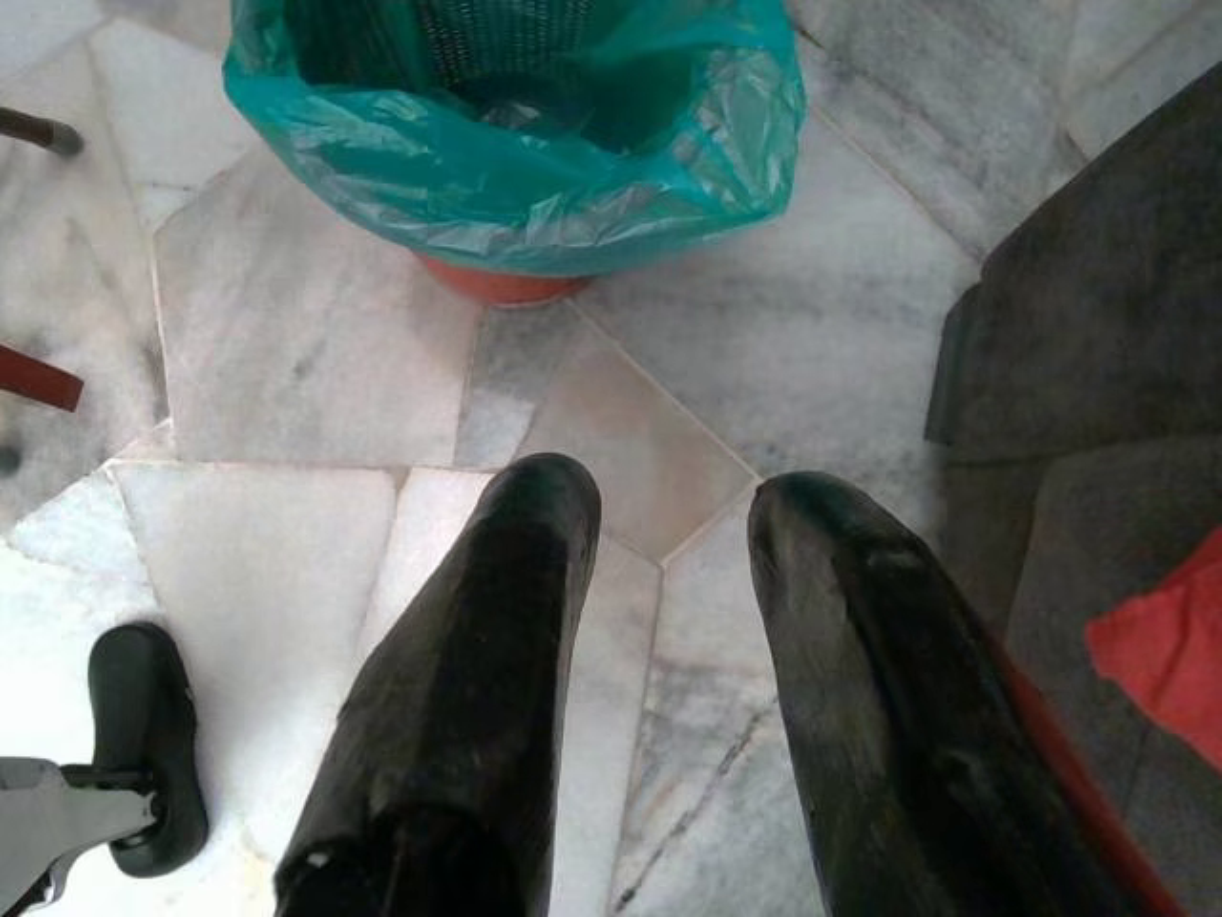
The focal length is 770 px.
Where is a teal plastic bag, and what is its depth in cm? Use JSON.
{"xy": [562, 104], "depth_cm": 64.0}
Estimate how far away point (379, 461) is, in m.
0.649
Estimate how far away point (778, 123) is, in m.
0.394
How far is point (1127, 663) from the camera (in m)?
0.287
